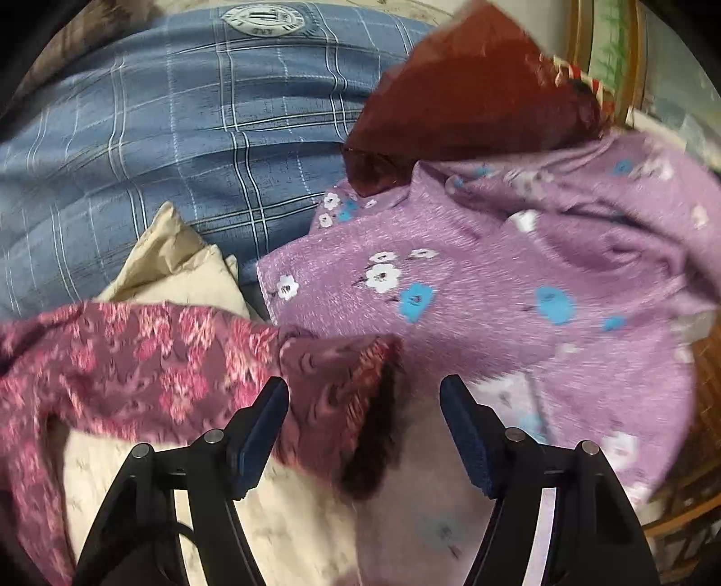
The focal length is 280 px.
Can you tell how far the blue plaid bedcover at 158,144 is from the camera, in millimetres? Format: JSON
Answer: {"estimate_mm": 207}
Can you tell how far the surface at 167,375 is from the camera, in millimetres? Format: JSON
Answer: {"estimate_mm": 186}
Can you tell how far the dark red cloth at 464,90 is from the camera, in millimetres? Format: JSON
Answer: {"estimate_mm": 161}
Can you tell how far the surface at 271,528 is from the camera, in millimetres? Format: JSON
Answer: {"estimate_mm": 135}
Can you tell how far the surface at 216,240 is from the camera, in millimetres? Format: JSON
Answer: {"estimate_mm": 285}
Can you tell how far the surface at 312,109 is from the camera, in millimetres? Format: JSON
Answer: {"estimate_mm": 279}
